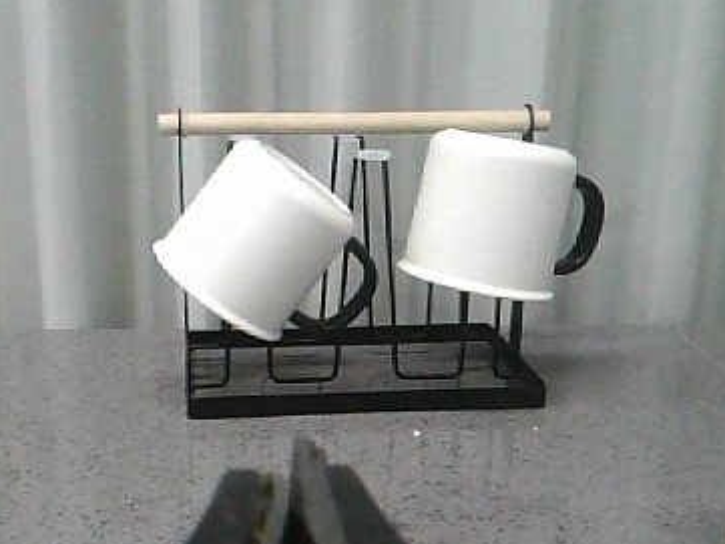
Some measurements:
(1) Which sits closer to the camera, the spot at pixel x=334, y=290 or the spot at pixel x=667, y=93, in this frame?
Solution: spot at pixel x=334, y=290
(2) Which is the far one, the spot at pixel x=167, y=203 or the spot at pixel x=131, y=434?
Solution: spot at pixel x=167, y=203
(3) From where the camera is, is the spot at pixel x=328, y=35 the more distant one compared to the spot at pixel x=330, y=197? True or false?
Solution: True
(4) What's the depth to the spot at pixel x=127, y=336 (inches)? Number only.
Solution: 29.5
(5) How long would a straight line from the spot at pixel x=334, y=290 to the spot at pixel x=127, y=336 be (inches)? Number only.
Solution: 7.5
